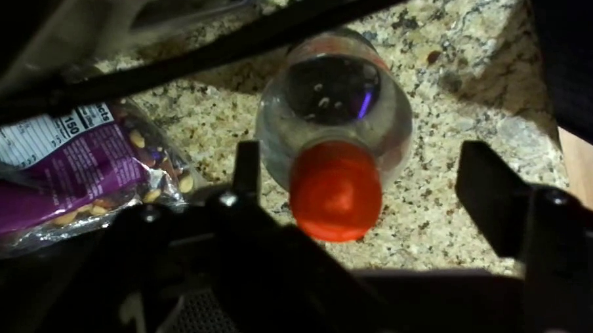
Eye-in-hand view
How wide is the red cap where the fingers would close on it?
Best guess: 0.028 m.
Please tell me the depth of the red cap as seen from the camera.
Estimated at 0.143 m.
